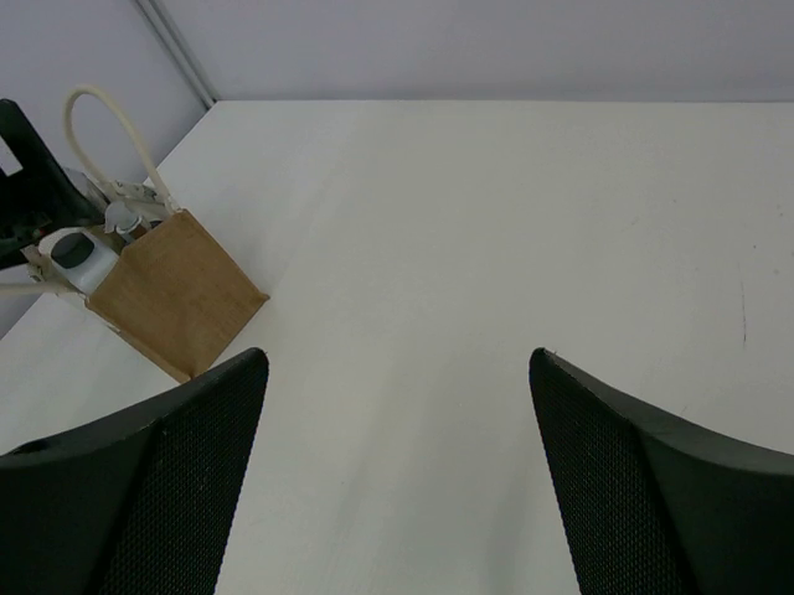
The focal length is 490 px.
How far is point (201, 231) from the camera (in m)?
0.49
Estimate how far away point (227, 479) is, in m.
0.12
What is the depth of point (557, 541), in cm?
35.8
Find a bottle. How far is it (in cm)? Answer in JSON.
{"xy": [81, 257], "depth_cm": 44.2}
